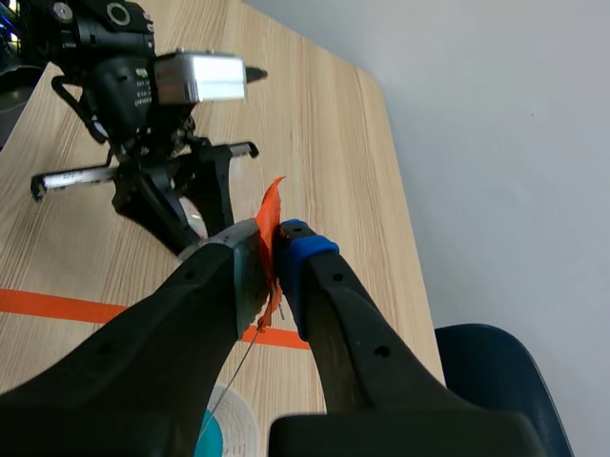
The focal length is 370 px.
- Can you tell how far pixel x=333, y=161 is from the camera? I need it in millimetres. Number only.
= 646
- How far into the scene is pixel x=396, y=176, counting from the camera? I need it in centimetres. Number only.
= 72.5
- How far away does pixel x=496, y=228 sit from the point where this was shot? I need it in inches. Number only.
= 36.9
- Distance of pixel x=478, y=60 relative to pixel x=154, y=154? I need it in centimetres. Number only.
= 73.8
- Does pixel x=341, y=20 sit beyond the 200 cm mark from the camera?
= no
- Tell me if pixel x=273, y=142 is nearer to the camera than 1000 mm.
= yes
